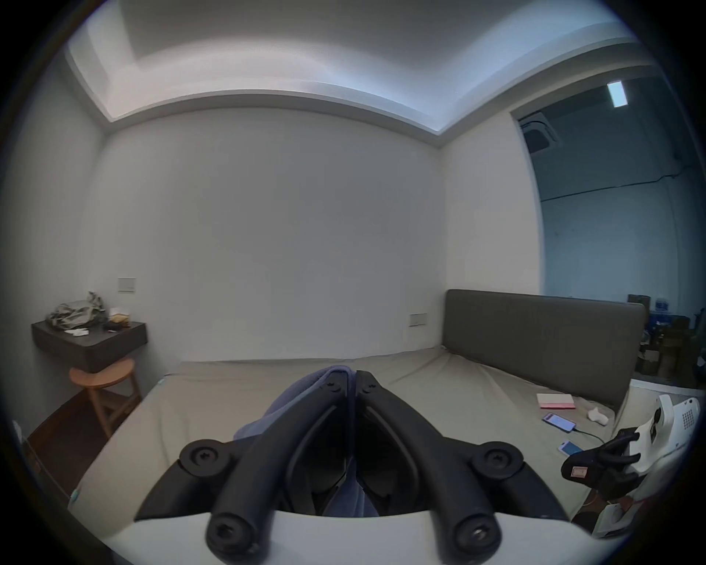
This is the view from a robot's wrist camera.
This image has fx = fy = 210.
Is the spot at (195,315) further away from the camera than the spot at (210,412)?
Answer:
yes
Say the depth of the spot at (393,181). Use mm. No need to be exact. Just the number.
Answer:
1498
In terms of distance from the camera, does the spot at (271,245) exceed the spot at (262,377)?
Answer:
yes
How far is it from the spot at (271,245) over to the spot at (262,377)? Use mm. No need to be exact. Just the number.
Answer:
793
